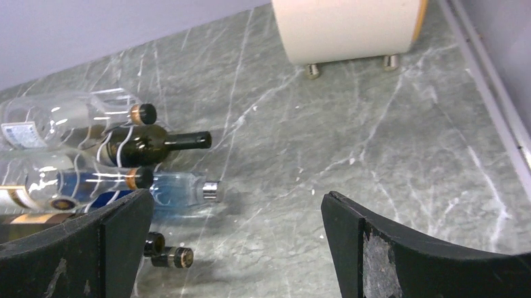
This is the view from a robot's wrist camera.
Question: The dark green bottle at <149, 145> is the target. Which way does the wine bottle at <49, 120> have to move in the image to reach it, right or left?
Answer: right

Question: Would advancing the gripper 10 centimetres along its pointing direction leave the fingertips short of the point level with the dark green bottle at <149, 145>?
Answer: yep

